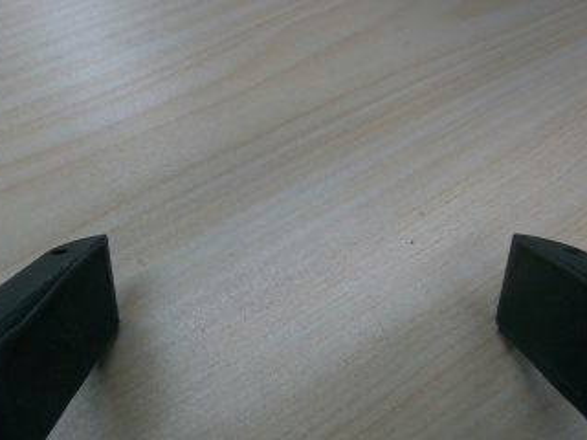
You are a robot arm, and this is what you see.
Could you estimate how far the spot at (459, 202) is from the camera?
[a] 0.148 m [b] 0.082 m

a

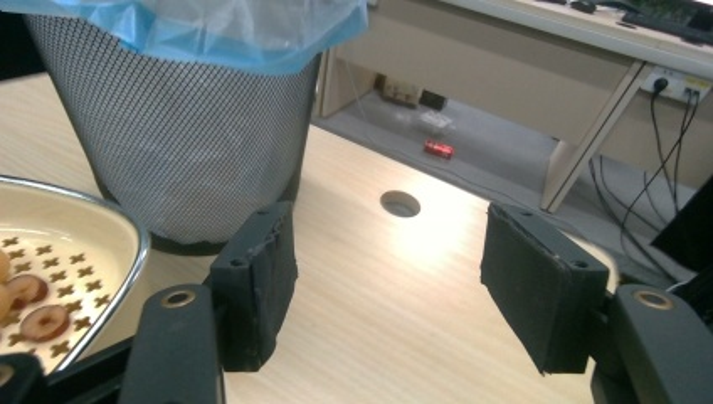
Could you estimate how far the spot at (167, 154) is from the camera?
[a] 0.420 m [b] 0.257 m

b

